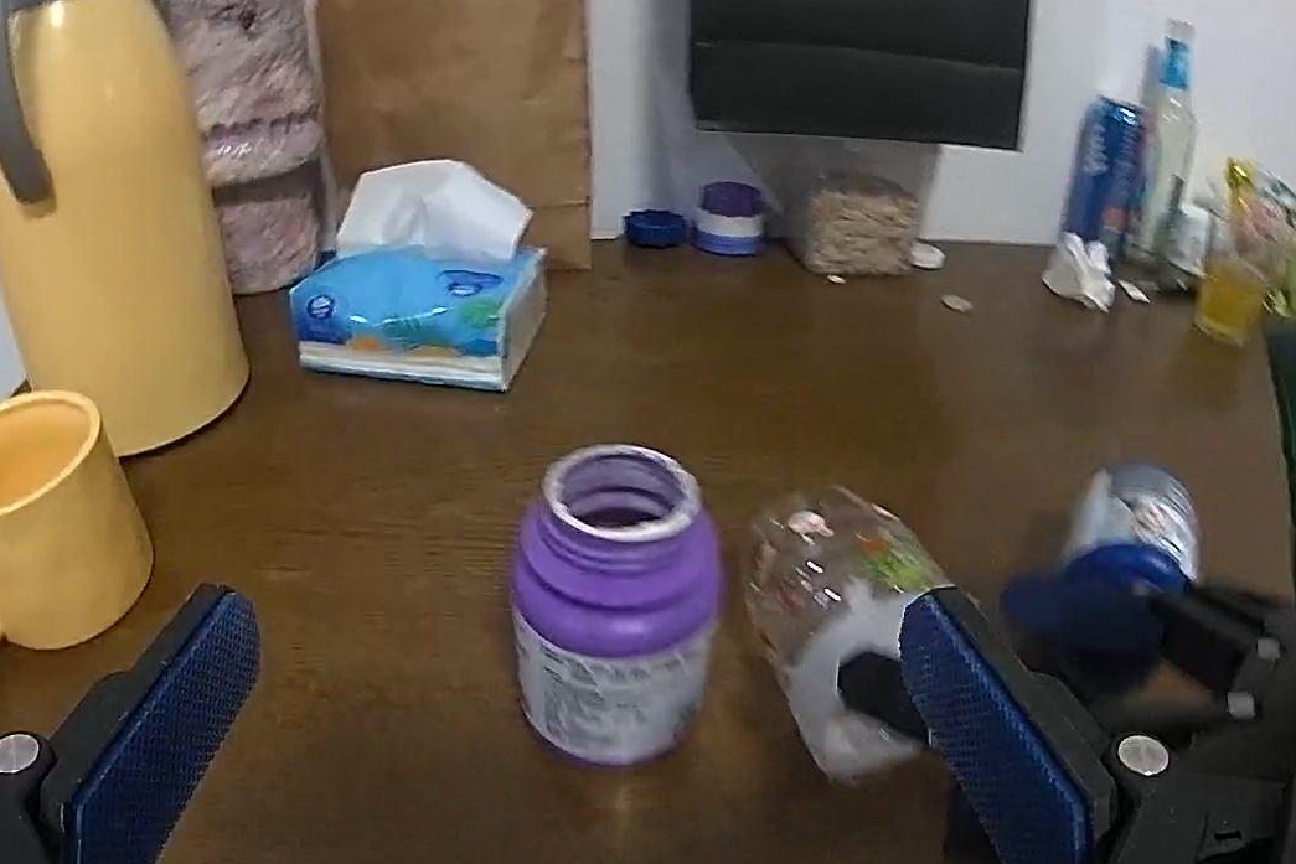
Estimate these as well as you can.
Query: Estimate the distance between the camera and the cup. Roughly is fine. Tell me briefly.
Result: 9 inches, roughly.
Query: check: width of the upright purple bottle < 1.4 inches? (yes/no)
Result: no
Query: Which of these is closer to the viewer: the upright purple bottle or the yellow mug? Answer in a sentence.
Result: The upright purple bottle is closest.
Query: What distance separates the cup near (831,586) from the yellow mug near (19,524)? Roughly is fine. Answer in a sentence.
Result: I get 11 inches.
